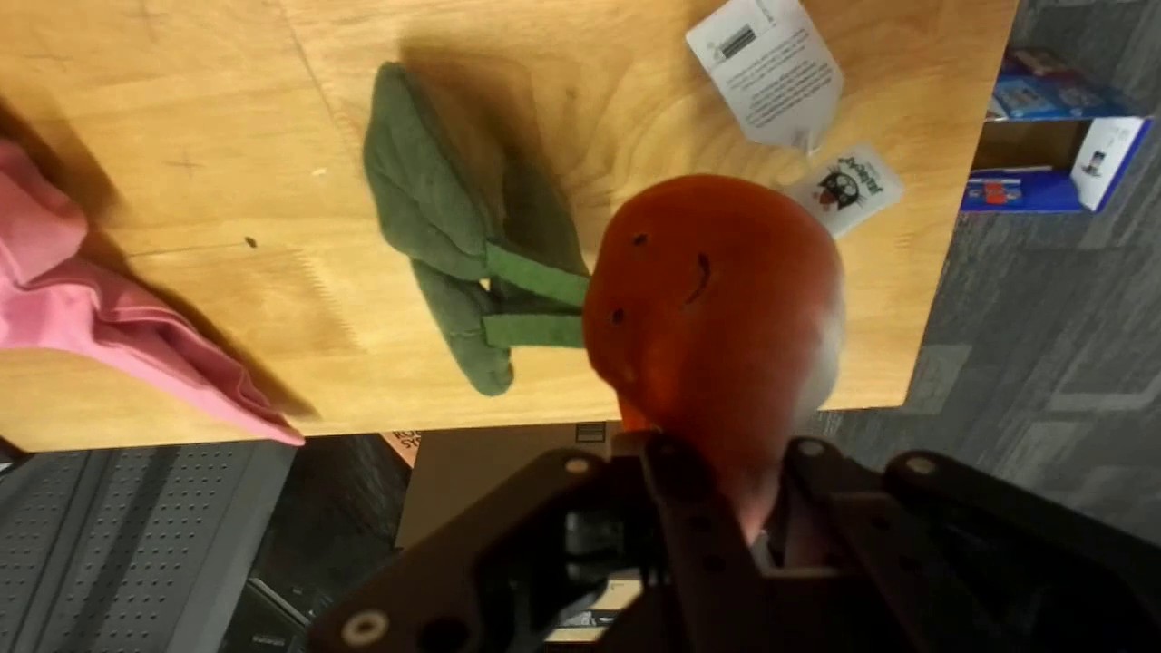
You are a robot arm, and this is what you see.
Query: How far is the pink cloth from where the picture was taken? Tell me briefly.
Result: Its depth is about 0.295 m.
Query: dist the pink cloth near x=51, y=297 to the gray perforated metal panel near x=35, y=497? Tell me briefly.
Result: Close to 1.071 m.
